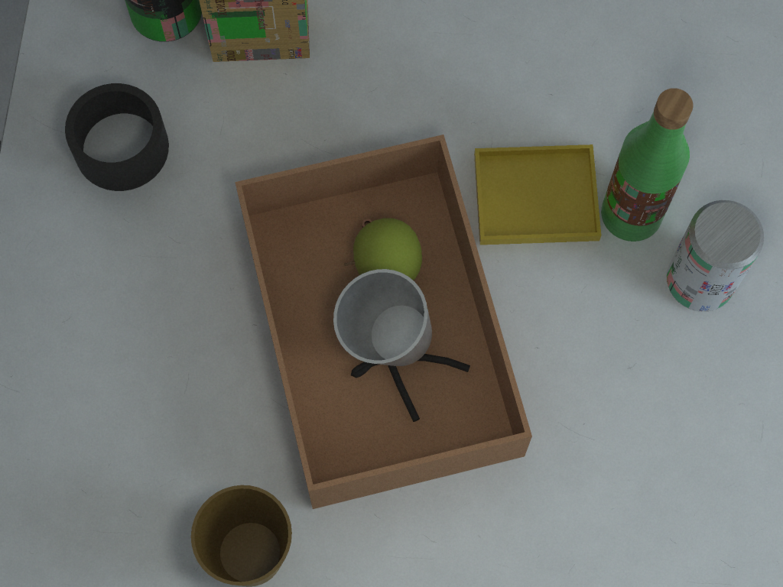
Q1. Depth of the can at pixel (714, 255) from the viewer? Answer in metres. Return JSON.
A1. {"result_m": 1.31}

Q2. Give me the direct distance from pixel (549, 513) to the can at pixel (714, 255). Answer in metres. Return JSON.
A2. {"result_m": 0.28}

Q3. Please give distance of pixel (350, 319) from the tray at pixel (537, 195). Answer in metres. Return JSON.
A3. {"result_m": 0.24}

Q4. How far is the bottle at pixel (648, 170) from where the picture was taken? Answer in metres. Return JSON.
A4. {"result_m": 1.30}

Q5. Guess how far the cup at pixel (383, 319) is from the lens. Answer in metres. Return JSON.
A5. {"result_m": 1.40}

